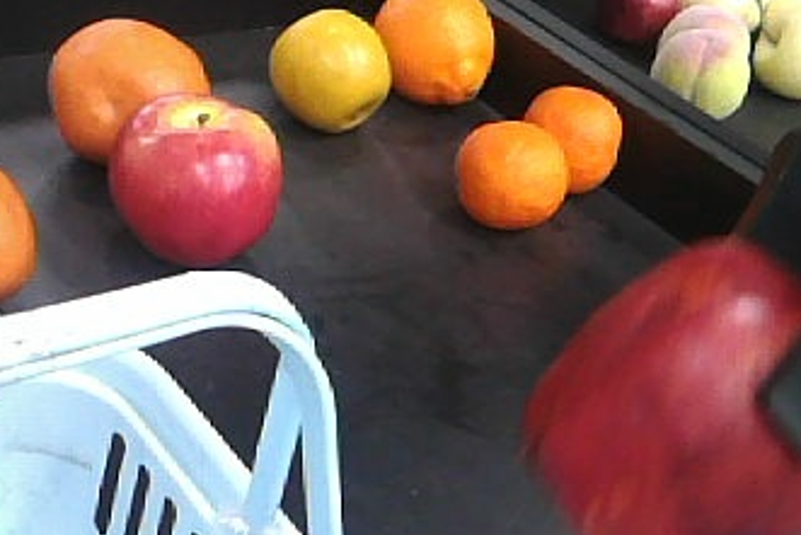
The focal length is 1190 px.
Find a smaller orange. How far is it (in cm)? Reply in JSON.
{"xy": [511, 170], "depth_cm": 76.0}
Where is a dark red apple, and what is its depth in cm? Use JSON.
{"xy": [657, 449], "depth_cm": 30.6}
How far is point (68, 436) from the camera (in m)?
0.397
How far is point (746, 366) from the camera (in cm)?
30.1
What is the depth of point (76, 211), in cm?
70.0
